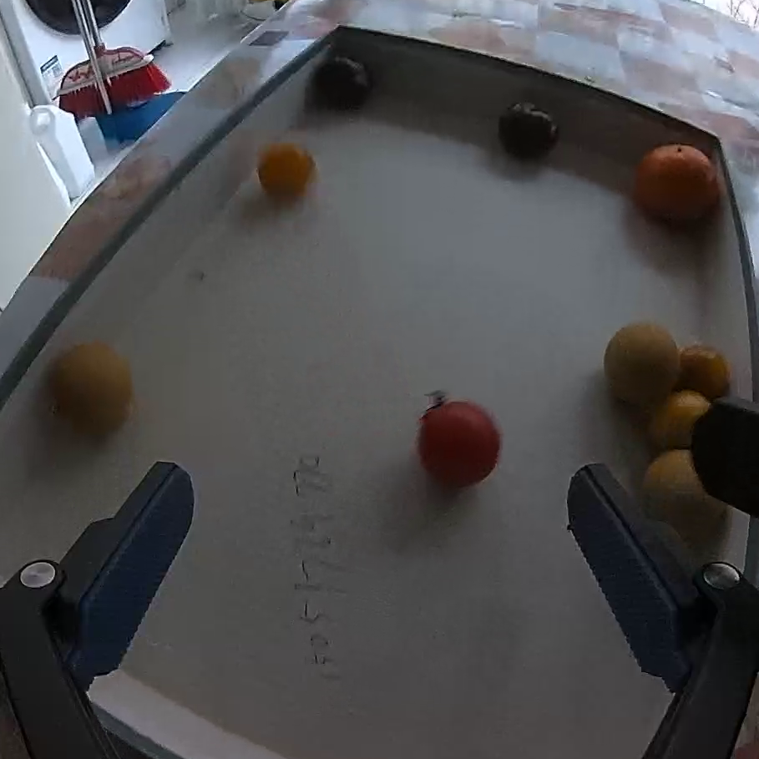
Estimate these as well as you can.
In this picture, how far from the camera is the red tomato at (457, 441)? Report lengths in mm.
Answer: The camera is 128 mm from the red tomato at (457, 441).
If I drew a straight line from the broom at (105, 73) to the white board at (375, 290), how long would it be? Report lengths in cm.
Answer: That's roughly 116.9 cm.
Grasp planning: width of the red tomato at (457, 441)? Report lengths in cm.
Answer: I'd estimate 2.2 cm.
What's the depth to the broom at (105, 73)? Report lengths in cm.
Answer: Depth: 97.5 cm.
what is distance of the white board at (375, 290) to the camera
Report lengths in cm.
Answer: The white board at (375, 290) sits about 18.0 cm away.
